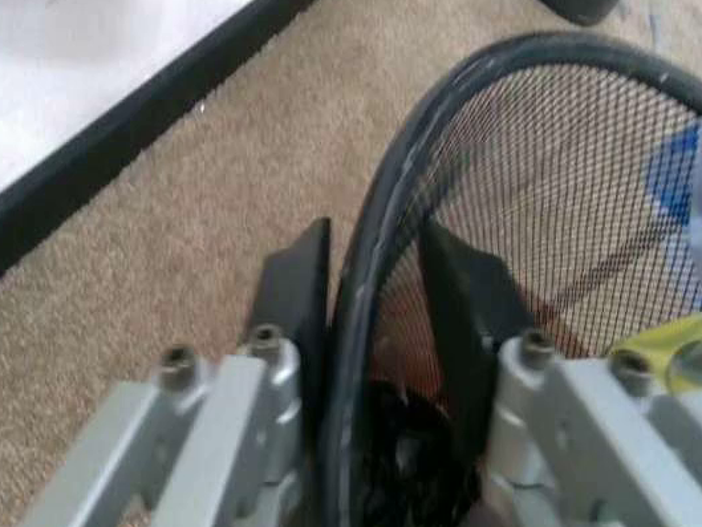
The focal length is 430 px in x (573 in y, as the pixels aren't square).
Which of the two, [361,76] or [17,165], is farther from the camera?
[361,76]

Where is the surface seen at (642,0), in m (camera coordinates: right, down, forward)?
(0.503, -0.339, 0.740)

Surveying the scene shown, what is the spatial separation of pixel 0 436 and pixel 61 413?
0.033 metres

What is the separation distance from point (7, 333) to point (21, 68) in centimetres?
13.4

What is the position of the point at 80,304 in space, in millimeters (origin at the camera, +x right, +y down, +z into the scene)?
(-195, 22, 304)

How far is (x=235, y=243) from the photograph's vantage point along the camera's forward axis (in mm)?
364

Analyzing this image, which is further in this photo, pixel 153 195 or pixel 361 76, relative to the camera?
pixel 361 76

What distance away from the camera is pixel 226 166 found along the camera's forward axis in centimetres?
38.6

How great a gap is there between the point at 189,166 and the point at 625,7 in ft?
2.404

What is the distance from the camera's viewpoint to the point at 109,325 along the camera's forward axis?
0.306 meters

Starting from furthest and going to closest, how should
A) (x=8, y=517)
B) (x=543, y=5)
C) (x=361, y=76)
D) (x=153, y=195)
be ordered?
(x=543, y=5), (x=361, y=76), (x=153, y=195), (x=8, y=517)

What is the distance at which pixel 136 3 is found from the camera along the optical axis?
282 mm

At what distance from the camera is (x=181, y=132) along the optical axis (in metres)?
0.382

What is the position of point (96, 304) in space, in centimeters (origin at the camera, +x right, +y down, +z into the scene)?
(-18.5, 2.2, 30.7)

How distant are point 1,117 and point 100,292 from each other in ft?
0.354

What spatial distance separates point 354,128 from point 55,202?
27.4cm

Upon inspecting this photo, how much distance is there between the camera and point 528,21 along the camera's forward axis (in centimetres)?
62.3

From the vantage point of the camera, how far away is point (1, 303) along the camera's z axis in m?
0.286

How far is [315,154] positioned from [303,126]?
0.087ft

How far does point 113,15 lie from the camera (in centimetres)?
27.1

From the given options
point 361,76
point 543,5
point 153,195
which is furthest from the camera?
point 543,5

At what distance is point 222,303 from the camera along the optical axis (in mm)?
342
